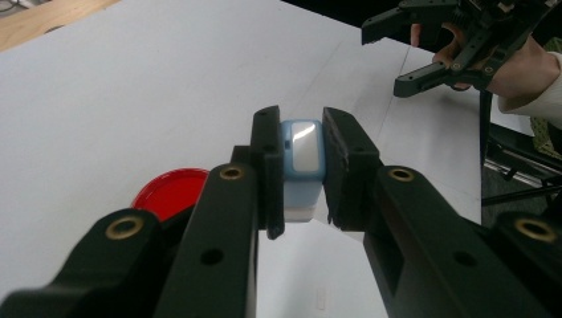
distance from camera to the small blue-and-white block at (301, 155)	4 inches.
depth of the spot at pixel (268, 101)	12 inches.
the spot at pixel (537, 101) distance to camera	11 inches.
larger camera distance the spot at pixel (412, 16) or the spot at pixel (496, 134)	The spot at pixel (496, 134).
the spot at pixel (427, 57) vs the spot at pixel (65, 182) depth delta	8 inches.
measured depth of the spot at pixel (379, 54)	16 inches.
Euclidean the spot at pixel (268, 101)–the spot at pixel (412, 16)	6 inches.
